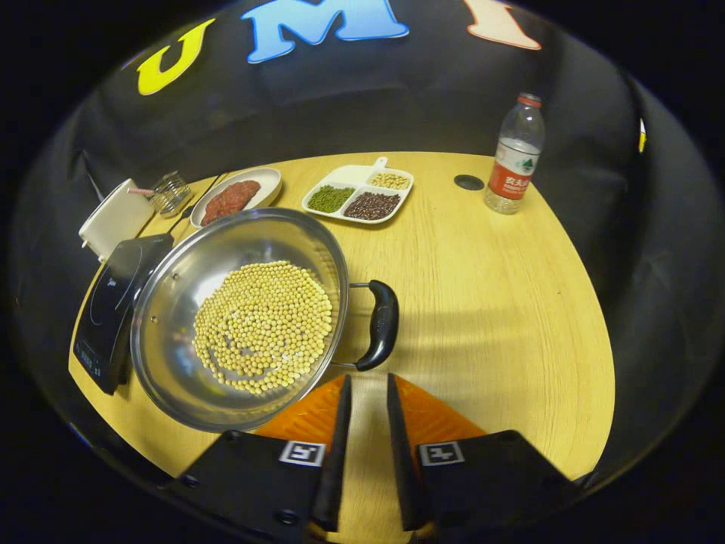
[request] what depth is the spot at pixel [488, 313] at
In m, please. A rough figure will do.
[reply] 0.24 meters
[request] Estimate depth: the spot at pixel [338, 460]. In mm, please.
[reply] 59 millimeters
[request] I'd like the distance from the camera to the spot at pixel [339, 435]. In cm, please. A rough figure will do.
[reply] 7 centimeters
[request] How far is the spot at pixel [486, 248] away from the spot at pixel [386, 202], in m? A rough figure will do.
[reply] 0.17 meters
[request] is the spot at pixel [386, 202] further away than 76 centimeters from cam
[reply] no
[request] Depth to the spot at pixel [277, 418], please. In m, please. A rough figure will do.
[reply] 0.08 meters
